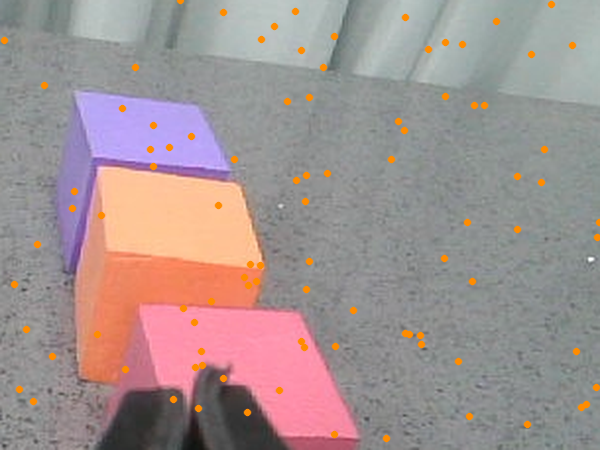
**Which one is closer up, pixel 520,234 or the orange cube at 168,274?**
Pixel 520,234 and the orange cube at 168,274 differ in depth, and the closer of them is the orange cube at 168,274.

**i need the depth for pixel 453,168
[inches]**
The distance between the lens and pixel 453,168 is 24.7 inches.

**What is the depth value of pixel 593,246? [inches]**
The camera is separated from pixel 593,246 by 23.2 inches.

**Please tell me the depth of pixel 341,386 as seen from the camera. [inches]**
The estimated depth of pixel 341,386 from the camera is 15.9 inches.

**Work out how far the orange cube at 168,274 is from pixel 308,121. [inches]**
The distance separating the orange cube at 168,274 and pixel 308,121 is roughly 11.9 inches.

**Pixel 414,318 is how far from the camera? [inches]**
Along the camera's viewing axis, pixel 414,318 is 18.3 inches out.

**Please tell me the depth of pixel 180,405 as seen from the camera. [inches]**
The camera is separated from pixel 180,405 by 4.4 inches.

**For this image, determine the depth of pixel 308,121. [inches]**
Along the camera's viewing axis, pixel 308,121 is 24.5 inches out.

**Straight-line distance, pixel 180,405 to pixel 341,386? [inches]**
The vector from pixel 180,405 to pixel 341,386 has a length of 11.7 inches.

